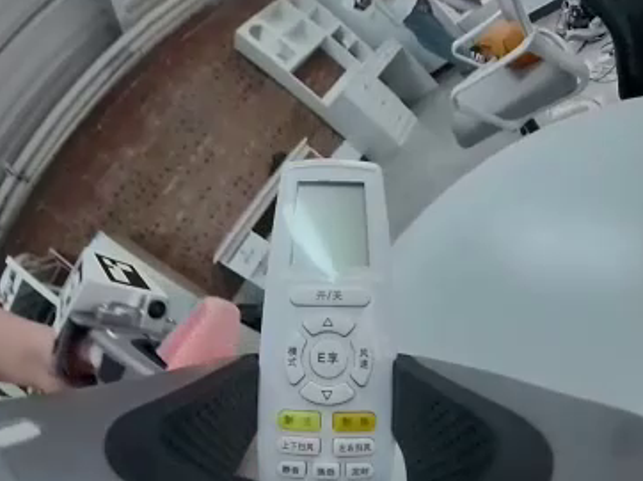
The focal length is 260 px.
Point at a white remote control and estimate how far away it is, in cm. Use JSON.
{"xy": [325, 446], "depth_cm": 8.0}
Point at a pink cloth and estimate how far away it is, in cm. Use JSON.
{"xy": [203, 338], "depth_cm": 13.0}
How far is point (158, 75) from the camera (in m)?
2.21
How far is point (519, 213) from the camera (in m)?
0.21
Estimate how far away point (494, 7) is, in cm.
177.2
